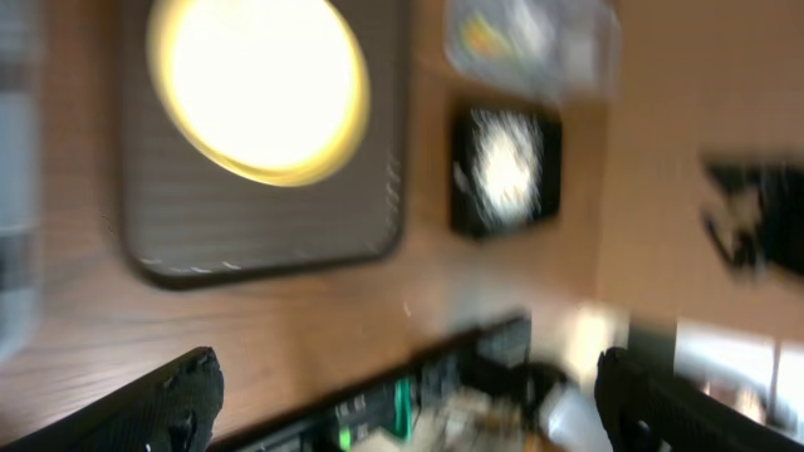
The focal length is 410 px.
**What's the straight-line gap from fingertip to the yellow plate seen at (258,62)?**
0.352 meters

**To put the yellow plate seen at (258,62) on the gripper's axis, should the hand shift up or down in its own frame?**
up

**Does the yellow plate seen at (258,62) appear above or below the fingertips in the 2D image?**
above

